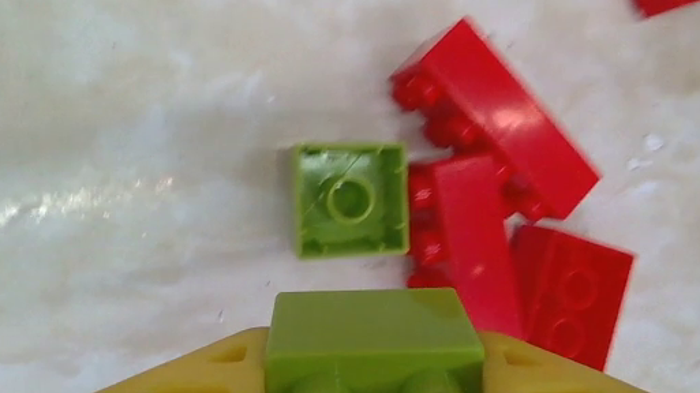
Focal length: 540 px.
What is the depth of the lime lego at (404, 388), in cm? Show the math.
Physical size ~ 2.9 cm
Opposite edges: (265, 388), (482, 388)
Size in pixels = 482 - 265 = 217 px
Distance from the camera = focal length * physical size / size in pixels = 540 * 2.9 / 217 = 7.2 cm
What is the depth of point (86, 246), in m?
0.153
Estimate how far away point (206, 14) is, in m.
0.162
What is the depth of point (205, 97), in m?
0.162
